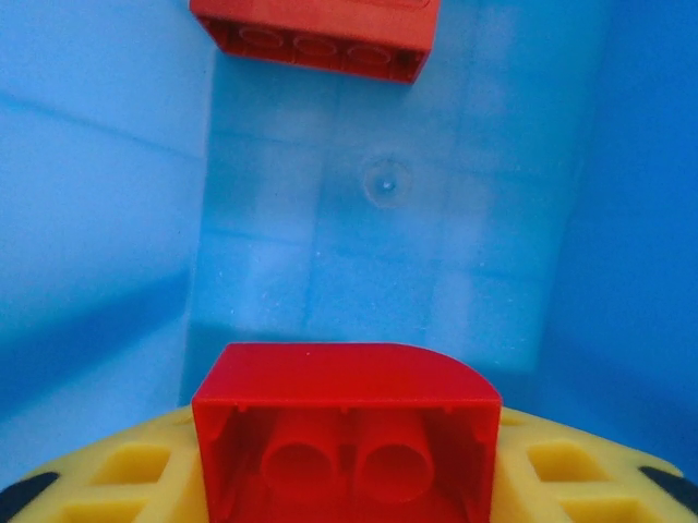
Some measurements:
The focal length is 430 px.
1. the spot at pixel <660, 58> or the spot at pixel <577, 473> nearer to camera
spot at pixel <577, 473>
2. the spot at pixel <517, 175> or the red brick @ <347, 436> nearer to camera
red brick @ <347, 436>
3. Depth to the spot at pixel <283, 180>, please. Measure in inches. Leave out the unit.
5.7
4. The spot at pixel <588, 63> — depth? Measure in inches. Leave out the unit.
5.5
